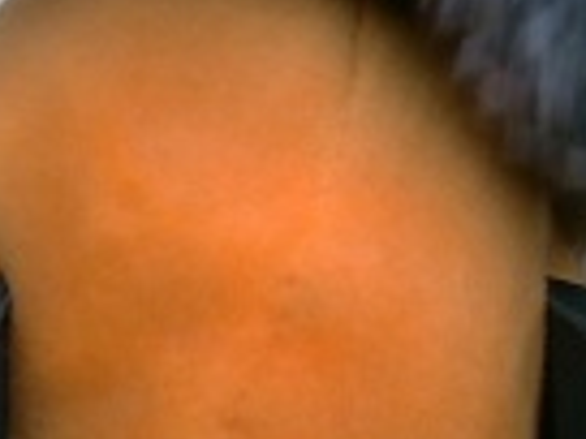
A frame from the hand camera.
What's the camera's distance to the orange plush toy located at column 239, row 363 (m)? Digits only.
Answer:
0.073
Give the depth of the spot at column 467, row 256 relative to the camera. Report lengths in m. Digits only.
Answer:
0.078
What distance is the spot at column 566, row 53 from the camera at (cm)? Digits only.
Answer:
9.6
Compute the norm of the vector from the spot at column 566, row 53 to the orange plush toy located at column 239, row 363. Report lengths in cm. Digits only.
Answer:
4.7
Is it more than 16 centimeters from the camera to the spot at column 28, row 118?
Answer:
no
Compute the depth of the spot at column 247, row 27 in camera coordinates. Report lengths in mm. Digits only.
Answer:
80
